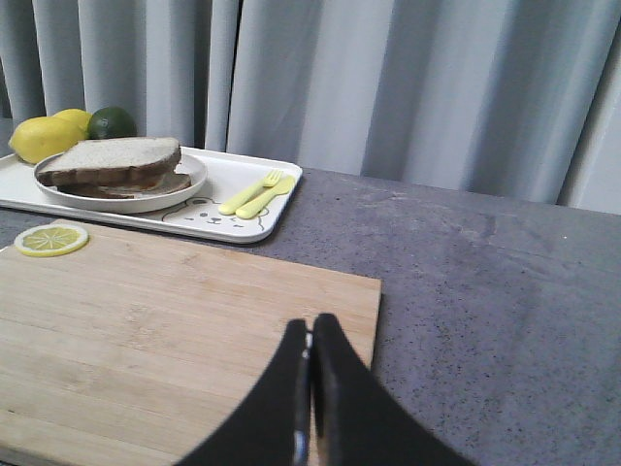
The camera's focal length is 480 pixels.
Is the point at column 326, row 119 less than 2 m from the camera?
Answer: Yes.
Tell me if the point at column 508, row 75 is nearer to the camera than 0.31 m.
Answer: No.
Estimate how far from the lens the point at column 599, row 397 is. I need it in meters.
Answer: Approx. 0.347 m.
